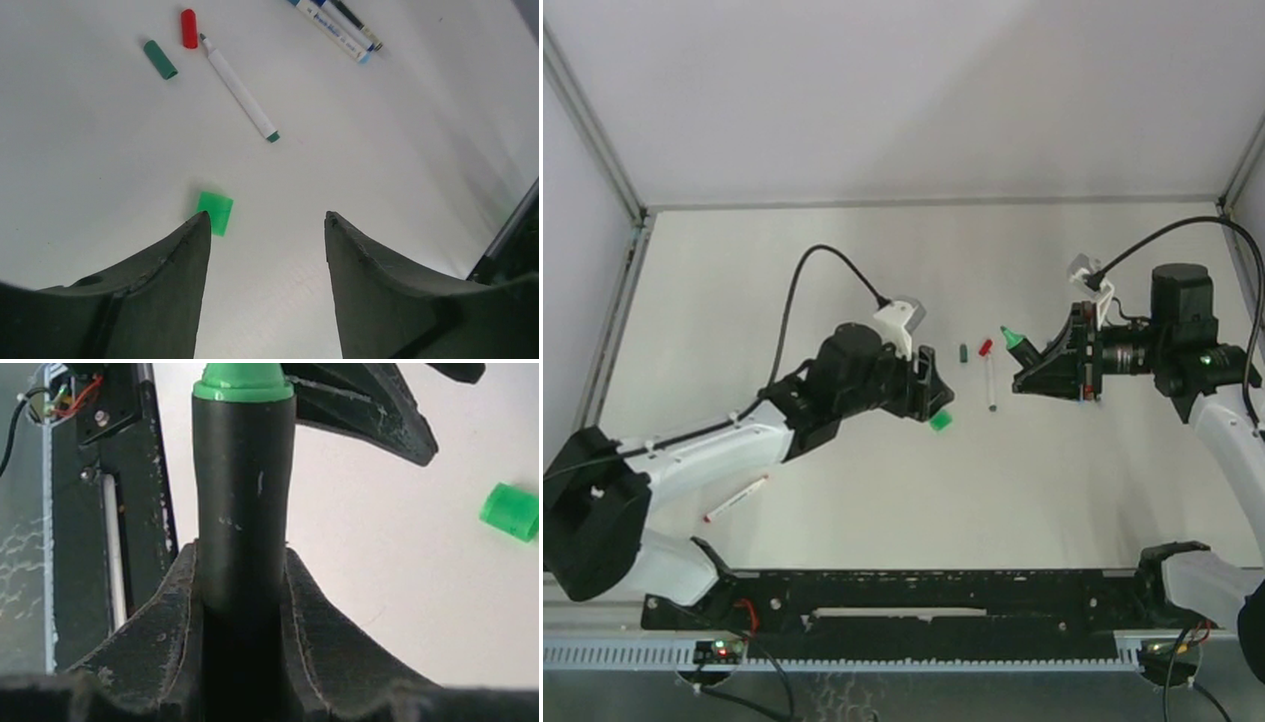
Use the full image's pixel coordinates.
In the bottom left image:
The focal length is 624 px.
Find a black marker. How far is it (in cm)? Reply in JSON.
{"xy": [242, 501], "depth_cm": 9.4}
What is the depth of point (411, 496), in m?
0.402
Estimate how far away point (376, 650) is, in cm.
8.7
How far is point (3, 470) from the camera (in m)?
0.625
